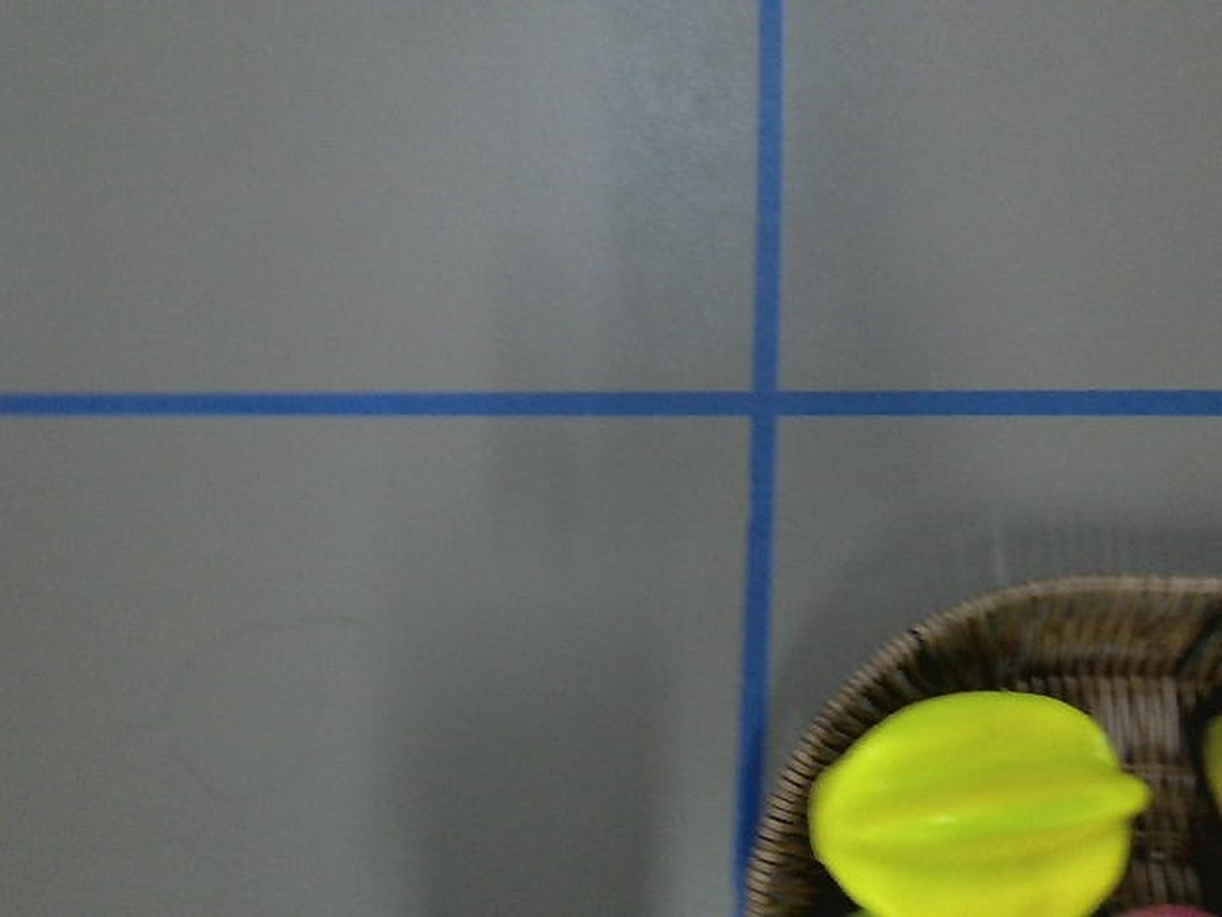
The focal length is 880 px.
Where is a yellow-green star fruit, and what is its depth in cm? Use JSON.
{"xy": [990, 803], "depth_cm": 25.9}
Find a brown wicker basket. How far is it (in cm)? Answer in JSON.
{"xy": [1127, 650], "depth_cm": 31.2}
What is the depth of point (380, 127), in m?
0.391
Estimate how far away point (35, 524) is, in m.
0.374
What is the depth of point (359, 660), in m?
0.352
